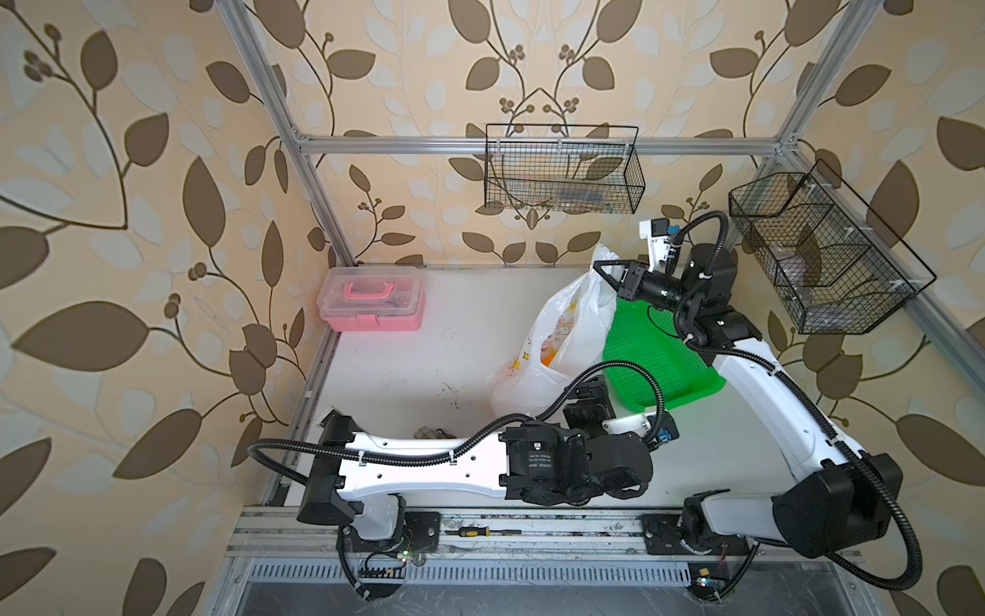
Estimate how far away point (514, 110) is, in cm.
89.5
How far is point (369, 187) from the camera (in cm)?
105.6
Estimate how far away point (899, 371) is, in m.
0.668
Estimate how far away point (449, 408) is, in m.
0.925
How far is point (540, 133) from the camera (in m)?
0.933
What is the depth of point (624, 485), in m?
0.418
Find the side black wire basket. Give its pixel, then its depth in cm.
(836, 266), 74.6 cm
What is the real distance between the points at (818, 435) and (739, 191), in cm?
61.8
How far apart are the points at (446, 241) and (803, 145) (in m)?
0.958
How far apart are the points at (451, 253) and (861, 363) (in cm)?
104.6
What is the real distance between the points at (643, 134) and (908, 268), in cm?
57.8
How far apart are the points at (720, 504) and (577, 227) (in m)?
0.787
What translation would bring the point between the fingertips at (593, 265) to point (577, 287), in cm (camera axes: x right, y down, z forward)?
-2.7, 4.2, 1.5
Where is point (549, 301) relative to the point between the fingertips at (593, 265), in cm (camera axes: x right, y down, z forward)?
-8.1, 6.9, 2.1
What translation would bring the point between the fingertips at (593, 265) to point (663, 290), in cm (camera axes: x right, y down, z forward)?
9.5, 5.1, -8.8
